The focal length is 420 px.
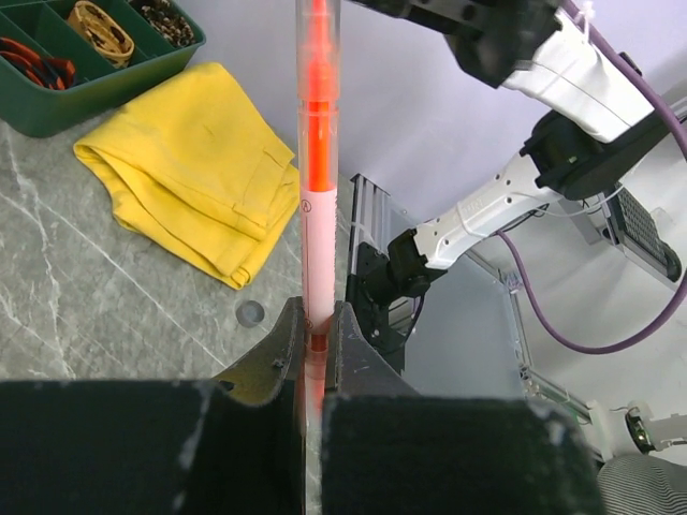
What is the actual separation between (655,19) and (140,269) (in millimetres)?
825

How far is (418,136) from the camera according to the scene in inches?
32.29

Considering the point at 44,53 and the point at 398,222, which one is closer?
the point at 44,53

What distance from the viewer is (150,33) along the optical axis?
1.894 feet

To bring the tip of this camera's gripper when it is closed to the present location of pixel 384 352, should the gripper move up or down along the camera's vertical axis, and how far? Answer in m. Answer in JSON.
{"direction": "down", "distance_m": 0.129}

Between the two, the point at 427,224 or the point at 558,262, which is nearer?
the point at 427,224

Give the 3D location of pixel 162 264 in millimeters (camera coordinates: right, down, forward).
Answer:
(-211, 5, 493)

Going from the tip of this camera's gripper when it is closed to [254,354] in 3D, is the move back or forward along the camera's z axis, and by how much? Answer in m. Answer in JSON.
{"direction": "back", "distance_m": 0.055}

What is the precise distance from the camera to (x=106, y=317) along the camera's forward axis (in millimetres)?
423

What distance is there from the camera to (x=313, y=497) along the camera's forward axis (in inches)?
2.88

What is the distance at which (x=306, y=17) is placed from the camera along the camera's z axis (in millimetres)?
85

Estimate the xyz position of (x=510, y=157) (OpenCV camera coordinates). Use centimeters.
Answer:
(33.8, -20.7, 83.9)

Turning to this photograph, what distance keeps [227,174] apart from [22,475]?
589 mm

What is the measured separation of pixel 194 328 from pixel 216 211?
0.508ft

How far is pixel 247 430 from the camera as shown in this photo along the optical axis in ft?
0.151

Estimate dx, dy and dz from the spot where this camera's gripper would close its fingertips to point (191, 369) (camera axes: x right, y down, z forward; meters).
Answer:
(-0.158, 0.101, 0.306)

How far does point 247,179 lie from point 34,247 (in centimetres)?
27.7

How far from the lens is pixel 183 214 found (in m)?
0.521

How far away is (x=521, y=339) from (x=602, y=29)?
668 mm

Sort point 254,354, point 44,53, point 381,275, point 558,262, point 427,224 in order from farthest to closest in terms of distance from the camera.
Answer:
point 558,262
point 381,275
point 427,224
point 44,53
point 254,354

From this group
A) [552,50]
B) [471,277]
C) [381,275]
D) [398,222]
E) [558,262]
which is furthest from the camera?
[558,262]

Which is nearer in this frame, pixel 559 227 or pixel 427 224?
pixel 427 224

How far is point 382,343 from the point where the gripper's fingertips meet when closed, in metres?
0.536

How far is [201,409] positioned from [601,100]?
1.411ft

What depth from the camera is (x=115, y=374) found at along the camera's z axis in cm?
40.4

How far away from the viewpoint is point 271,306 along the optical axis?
0.571 meters

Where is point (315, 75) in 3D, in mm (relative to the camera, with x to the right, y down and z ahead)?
(-6, -40, 90)
